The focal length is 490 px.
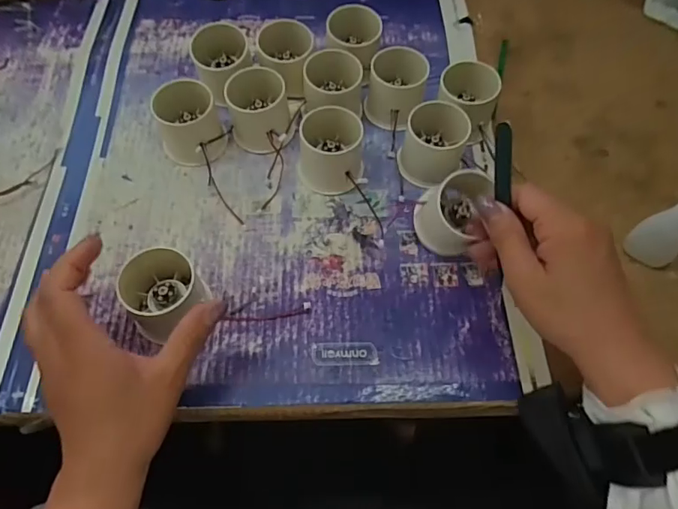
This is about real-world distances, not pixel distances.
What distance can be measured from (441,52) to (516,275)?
0.301m

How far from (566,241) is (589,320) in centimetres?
4.5

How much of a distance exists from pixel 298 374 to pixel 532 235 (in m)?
0.181

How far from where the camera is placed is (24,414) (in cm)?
33.2

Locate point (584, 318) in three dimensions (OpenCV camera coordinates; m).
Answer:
(0.134, 0.035, 0.267)

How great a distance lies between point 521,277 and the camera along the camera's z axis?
11.30 inches

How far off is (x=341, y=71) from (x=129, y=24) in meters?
0.245

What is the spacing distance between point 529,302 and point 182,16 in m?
0.453

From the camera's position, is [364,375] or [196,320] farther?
[364,375]

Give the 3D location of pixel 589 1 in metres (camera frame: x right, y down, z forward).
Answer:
(0.272, -0.276, 0.532)

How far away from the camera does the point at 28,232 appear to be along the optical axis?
1.304 feet

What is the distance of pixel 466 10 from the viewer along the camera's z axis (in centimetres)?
52.4

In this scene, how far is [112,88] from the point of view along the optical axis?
46.6 cm

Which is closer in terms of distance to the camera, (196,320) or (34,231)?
(196,320)

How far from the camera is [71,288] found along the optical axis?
28.4 centimetres

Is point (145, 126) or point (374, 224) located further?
point (145, 126)

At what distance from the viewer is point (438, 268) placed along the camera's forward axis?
38.6cm

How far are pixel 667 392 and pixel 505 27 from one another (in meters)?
0.400

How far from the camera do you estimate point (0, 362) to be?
1.129 ft

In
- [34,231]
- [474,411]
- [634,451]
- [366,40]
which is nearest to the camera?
[634,451]

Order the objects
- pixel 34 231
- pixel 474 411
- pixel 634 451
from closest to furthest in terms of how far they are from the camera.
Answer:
1. pixel 634 451
2. pixel 474 411
3. pixel 34 231

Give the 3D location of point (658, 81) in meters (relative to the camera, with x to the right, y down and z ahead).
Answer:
(0.321, -0.174, 0.491)

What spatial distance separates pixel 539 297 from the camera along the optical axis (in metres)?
0.280
